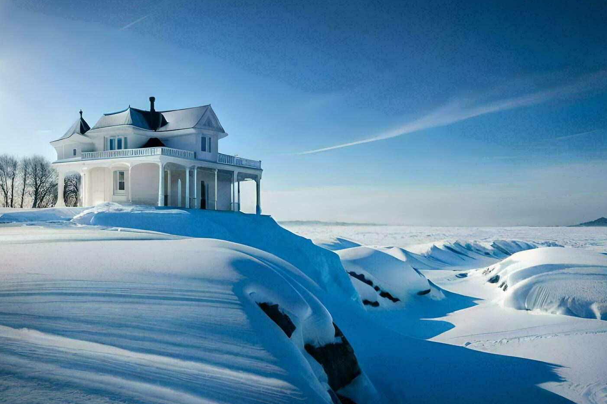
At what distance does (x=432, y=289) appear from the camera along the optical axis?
2543cm

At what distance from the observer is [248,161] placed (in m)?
30.1

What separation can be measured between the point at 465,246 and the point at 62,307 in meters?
56.7

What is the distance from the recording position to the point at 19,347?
4.03 m

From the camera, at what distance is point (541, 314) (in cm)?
1705

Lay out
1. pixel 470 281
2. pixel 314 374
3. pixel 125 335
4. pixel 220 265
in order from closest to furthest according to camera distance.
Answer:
pixel 125 335 → pixel 314 374 → pixel 220 265 → pixel 470 281

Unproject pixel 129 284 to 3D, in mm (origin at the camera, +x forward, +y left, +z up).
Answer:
(5830, 2585, -1219)

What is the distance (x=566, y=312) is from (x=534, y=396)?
10.2 m

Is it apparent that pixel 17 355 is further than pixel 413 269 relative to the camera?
No

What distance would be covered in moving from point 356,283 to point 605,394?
539 inches

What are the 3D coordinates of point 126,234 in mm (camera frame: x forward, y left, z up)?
(10665, 4789, -890)

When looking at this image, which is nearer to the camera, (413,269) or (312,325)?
(312,325)

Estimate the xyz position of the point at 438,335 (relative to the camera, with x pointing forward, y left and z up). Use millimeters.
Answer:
(15578, -5294, -5223)

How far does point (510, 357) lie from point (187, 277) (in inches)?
358

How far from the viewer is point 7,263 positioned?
6.20m

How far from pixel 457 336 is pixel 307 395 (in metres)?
11.5

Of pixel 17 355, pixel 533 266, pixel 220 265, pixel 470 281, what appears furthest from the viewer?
pixel 470 281

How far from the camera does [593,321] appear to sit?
14309 millimetres

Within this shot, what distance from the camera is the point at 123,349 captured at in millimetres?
4452

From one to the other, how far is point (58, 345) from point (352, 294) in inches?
643

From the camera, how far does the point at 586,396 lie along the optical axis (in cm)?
859

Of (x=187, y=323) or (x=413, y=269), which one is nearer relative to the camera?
(x=187, y=323)

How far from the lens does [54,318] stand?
15.5ft
